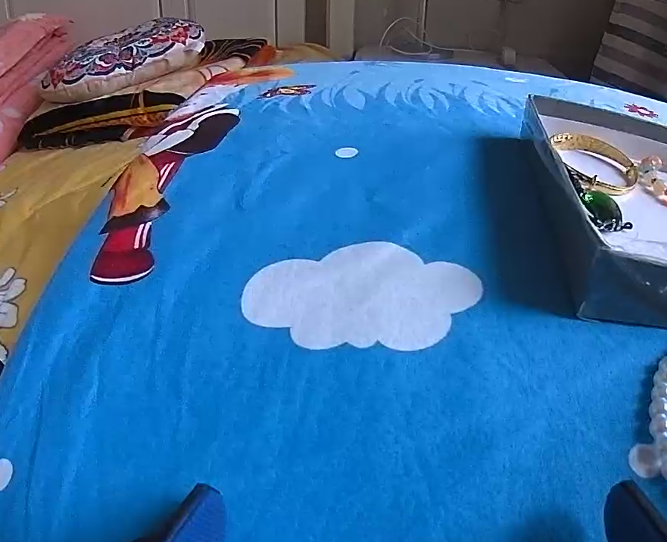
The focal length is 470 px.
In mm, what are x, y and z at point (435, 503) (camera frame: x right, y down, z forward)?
(26, 60, 109)

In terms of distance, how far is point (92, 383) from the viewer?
14.9 cm

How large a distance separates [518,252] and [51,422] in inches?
7.68

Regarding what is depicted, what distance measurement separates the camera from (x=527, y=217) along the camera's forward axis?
209 millimetres

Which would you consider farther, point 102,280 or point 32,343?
point 102,280

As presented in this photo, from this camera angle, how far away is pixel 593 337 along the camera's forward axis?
0.149 m

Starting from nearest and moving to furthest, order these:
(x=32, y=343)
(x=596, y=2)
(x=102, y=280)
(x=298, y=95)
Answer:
(x=32, y=343) → (x=102, y=280) → (x=298, y=95) → (x=596, y=2)

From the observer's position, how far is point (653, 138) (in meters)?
0.253

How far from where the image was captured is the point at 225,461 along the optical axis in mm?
123

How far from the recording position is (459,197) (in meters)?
0.223

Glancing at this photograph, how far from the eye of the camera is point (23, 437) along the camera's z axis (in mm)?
132

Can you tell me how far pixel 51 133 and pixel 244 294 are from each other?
90.5cm

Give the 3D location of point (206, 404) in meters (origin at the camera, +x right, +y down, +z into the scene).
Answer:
(-0.041, 0.040, 0.139)

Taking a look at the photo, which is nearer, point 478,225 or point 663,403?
point 663,403

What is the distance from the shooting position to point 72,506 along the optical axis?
4.46 inches

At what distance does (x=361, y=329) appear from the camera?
159 millimetres

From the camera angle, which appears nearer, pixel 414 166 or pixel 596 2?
pixel 414 166

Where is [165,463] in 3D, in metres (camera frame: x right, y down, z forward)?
(-0.052, 0.054, 0.124)

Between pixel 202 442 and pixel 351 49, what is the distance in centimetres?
120.4

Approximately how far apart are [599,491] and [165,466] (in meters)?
0.127

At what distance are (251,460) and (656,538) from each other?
0.106 m

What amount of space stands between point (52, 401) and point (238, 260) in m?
0.094

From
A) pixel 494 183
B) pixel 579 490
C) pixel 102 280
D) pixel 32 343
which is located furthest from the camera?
pixel 494 183
